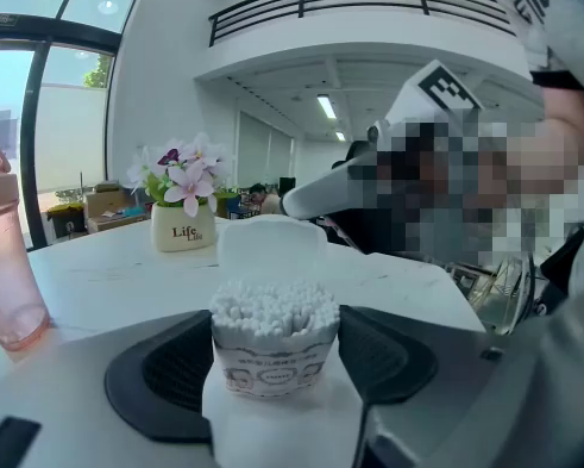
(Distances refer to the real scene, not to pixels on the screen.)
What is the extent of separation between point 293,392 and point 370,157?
0.495 ft

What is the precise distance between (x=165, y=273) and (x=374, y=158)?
0.28 m

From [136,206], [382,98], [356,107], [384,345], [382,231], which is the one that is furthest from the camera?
[356,107]

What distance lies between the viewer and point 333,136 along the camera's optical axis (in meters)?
4.59

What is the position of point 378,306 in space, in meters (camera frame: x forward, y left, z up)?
(0.206, -0.108, -0.090)

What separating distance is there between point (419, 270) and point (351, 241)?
9.38 inches

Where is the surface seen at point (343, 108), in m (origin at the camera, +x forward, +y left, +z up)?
(3.209, -1.104, 2.575)

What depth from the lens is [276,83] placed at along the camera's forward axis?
256.9cm

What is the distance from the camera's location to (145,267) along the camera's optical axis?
221mm

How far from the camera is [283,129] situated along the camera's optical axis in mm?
4295

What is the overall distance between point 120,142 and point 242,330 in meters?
2.52

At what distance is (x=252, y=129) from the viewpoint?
3422 mm

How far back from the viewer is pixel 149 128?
160.2 cm

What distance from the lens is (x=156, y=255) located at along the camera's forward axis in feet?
0.85

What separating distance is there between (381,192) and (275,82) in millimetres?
3556

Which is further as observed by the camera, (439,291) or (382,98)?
(382,98)

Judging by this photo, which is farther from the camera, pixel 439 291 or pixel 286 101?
pixel 286 101

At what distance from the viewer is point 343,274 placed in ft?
0.90

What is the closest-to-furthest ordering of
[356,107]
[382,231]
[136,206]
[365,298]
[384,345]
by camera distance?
[384,345] < [382,231] < [365,298] < [136,206] < [356,107]

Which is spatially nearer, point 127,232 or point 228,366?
point 228,366

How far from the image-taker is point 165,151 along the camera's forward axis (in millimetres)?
223

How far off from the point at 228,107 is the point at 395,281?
3.54m

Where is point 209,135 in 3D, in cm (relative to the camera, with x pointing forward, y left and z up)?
(248.0, 130.8, 159.9)
